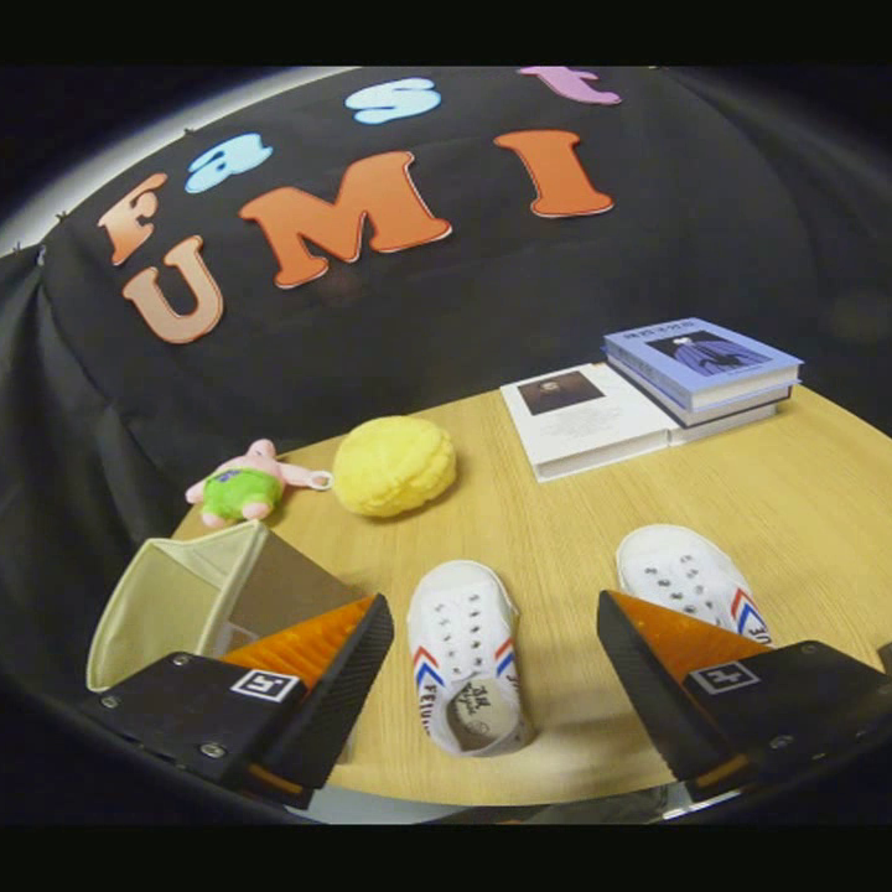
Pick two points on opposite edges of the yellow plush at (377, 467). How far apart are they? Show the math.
True size ≈ 13.9 cm
Edge pixels: (333, 467), (455, 467)
Size in the image = 455 - 333 = 122 px
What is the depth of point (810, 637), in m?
0.20
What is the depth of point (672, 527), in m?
0.30
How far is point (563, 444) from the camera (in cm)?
46.6
